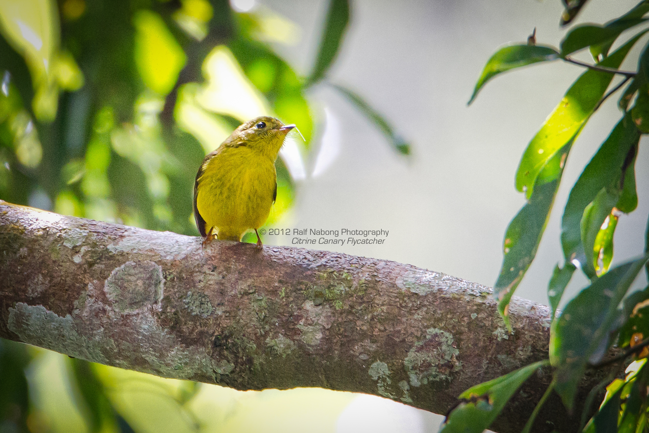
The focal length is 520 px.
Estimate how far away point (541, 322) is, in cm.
34.2
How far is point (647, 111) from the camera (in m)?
0.272
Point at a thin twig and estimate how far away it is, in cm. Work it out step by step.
Position in the image: (599, 67)
Endpoints: (561, 58), (635, 75)
Span in pixels = √((635 - 561)² + (75 - 58)²) = 76 px
True span ≈ 4.1 cm
Distance from the camera = focal length × true span / span in pixels = 520 × 4.1 / 76 = 28.1 cm
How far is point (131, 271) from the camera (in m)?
0.382
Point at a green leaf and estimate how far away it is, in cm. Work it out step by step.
Position in the image: (527, 232)
Endpoints: (498, 310), (571, 141)
Span in pixels = √((571 - 498)² + (310 - 141)²) = 184 px
True span ≈ 10.5 cm
Distance from the camera = focal length × true span / span in pixels = 520 × 10.5 / 184 = 29.7 cm
